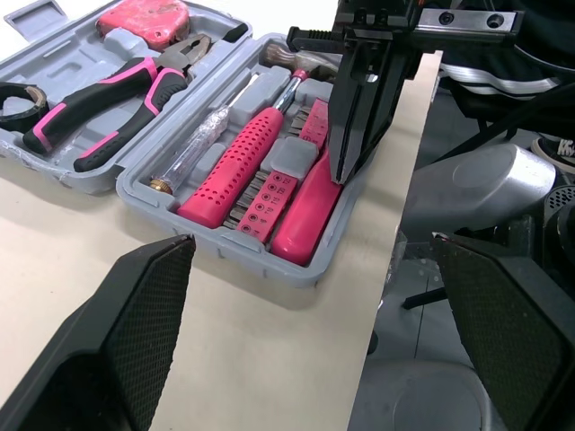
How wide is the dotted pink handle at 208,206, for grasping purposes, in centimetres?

Somewhere near 2.1 cm.

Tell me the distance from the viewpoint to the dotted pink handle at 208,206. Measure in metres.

Somewhere near 0.182 m.

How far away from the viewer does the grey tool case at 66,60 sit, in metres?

Somewhere near 0.252 m.

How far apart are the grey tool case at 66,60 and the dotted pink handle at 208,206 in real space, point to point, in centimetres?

Approximately 17.5 cm.

